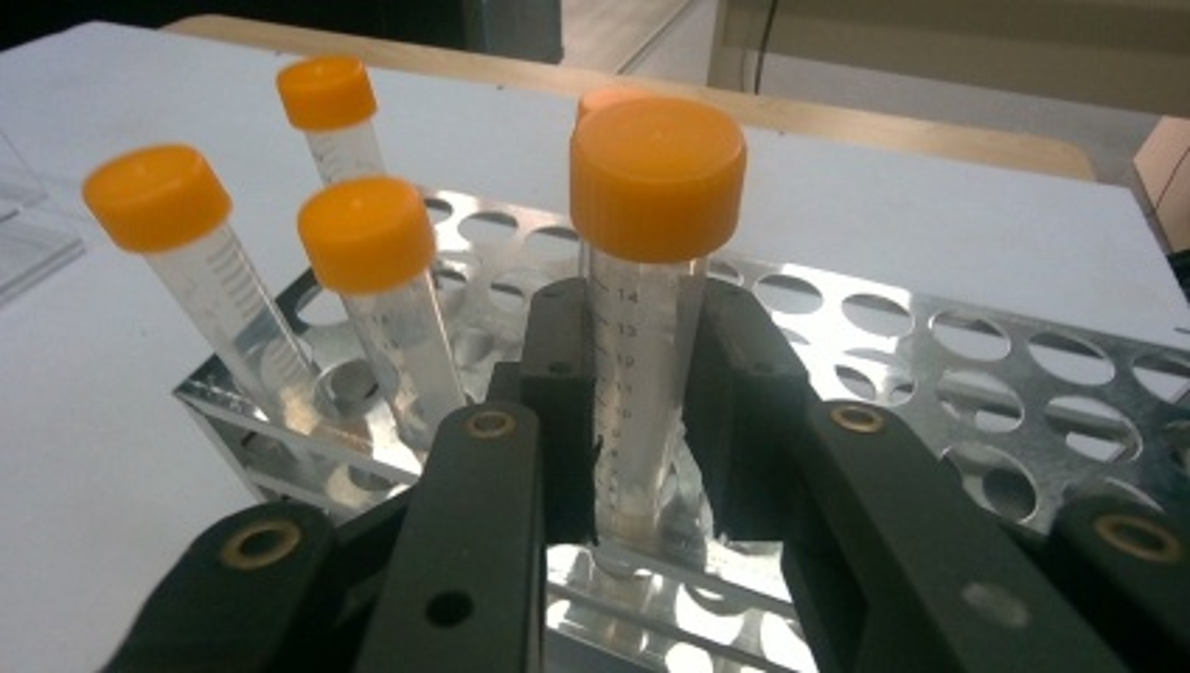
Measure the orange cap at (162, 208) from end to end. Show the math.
Actual size ≈ 2.0 cm
Edge pixels: (134, 152), (180, 245)
Size in the image = √((180 − 134)² + (245 − 152)²) = 104 px
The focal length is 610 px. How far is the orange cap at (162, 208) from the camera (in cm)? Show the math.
Distance = focal length × actual size / size in the image = 610 × 2.0 / 104 = 11.7 cm
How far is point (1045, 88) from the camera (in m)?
1.26
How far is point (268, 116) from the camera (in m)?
0.41
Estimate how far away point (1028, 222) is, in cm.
32.2
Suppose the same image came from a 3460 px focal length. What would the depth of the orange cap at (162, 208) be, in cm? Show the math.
Distance = focal length × actual size / size in the image = 3460 × 2.0 / 104 = 66.5 cm
